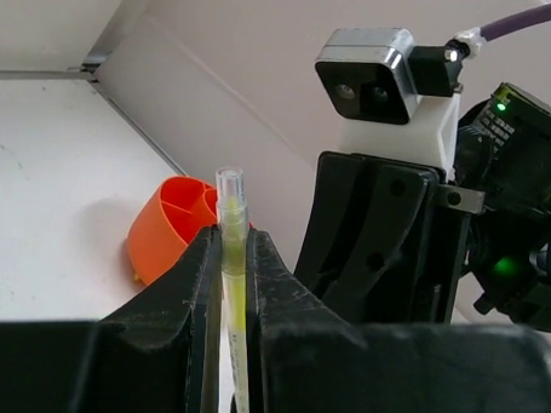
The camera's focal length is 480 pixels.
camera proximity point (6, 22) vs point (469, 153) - Point (469, 153)
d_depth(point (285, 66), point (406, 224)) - 56.9 cm
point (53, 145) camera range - 60.8 cm
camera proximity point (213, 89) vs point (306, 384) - Point (306, 384)
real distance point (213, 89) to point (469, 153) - 62.2 cm
